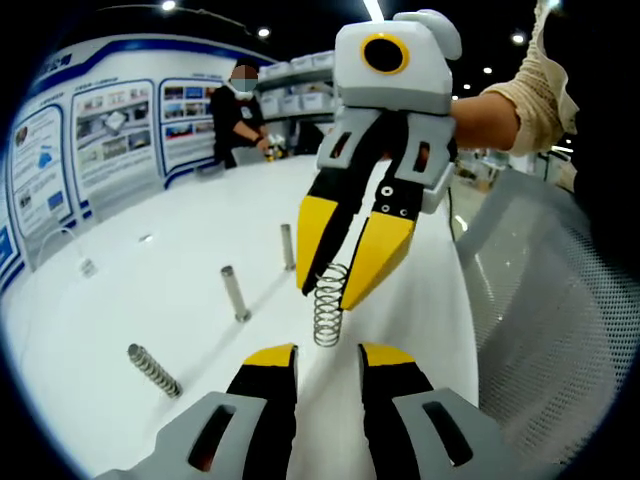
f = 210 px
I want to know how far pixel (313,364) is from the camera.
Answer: Around 14.7 cm
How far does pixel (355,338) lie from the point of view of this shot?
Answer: Around 16.9 cm
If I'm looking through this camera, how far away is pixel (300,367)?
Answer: Around 14.5 cm
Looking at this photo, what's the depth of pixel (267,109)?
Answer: Around 238.6 cm
